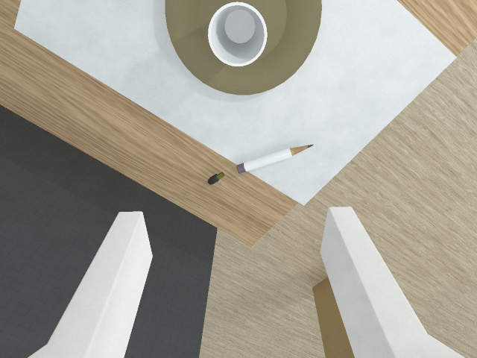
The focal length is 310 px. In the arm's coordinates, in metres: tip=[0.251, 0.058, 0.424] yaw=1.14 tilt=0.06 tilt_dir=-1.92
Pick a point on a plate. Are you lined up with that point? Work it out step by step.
Plate: at (278, 54)
Spot straight below the gripper: (248, 52)
Error right in the picture ≈ 0.042 m
Error up in the picture ≈ -0.012 m
Picture right, in the arm's axes = (cos(yaw), sin(yaw)) = (cos(1.14), sin(1.14)) = (0.418, 0.909)
Picture up, in the arm's axes = (-sin(yaw), cos(yaw)) = (-0.909, 0.418)
Move = error right * picture right + error up * picture up = 0.042 * (0.418, 0.909) + (-0.012) * (-0.909, 0.418) = (0.028, 0.033) m
Target = tip + move = (0.251, 0.058) + (0.028, 0.033) = (0.279, 0.091) m
Length of the move = sqrt(0.028^2 + 0.033^2) = 0.043 m
Lined up (within 0.02 m)? 0.043 >= 0.02, so no
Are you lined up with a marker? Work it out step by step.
Marker: at (270, 159)
Spot straight below the gripper: (248, 52)
Error right in the picture ≈ 0.037 m
Error up in the picture ≈ -0.174 m
Picture right, in the arm's axes = (cos(yaw), sin(yaw)) = (cos(1.14), sin(1.14)) = (0.418, 0.909)
Picture up, in the arm's axes = (-sin(yaw), cos(yaw)) = (-0.909, 0.418)
Move = error right * picture right + error up * picture up = 0.037 * (0.418, 0.909) + (-0.174) * (-0.909, 0.418) = (0.174, -0.039) m
Target = tip + move = (0.251, 0.058) + (0.174, -0.039) = (0.425, 0.019) m
Length of the move = sqrt(0.174^2 + (-0.039)^2) = 0.178 m
Lined up (within 0.02 m)? 0.178 >= 0.02, so no
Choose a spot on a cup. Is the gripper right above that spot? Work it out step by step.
Cup: at (237, 33)
Spot straight below the gripper: (248, 52)
Error right in the picture ≈ -0.016 m
Error up in the picture ≈ 0.015 m
Picture right, in the arm's axes = (cos(yaw), sin(yaw)) = (cos(1.14), sin(1.14)) = (0.418, 0.909)
Picture up, in the arm's axes = (-sin(yaw), cos(yaw)) = (-0.909, 0.418)
Move = error right * picture right + error up * picture up = -0.016 * (0.418, 0.909) + 0.015 * (-0.909, 0.418) = (-0.020, -0.008) m
Target = tip + move = (0.251, 0.058) + (-0.020, -0.008) = (0.231, 0.050) m
Length of the move = sqrt((-0.020)^2 + (-0.008)^2) = 0.022 m
Lined up (within 0.02 m)? 0.022 >= 0.02, so no
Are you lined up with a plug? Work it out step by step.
Plug: at (215, 178)
Spot straight below the gripper: (248, 52)
Error right in the picture ≈ -0.055 m
Error up in the picture ≈ -0.215 m
Picture right, in the arm's axes = (cos(yaw), sin(yaw)) = (cos(1.14), sin(1.14)) = (0.418, 0.909)
Picture up, in the arm's axes = (-sin(yaw), cos(yaw)) = (-0.909, 0.418)
Move = error right * picture right + error up * picture up = -0.055 * (0.418, 0.909) + (-0.215) * (-0.909, 0.418) = (0.172, -0.140) m
Target = tip + move = (0.251, 0.058) + (0.172, -0.140) = (0.423, -0.082) m
Length of the move = sqrt(0.172^2 + (-0.140)^2) = 0.222 m
Lined up (within 0.02 m)? 0.222 >= 0.02, so no
